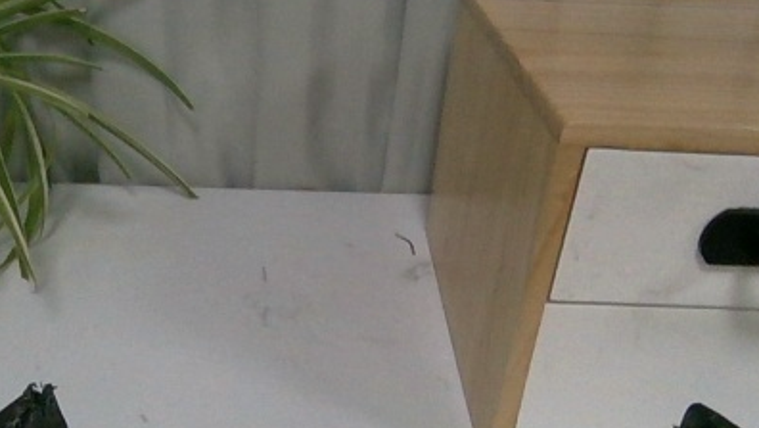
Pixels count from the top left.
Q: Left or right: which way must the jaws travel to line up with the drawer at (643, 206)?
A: Right
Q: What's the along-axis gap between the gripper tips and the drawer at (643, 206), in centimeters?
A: Approximately 22.2 cm
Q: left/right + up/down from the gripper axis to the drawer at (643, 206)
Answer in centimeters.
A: 14.9 cm right; 8.8 cm down
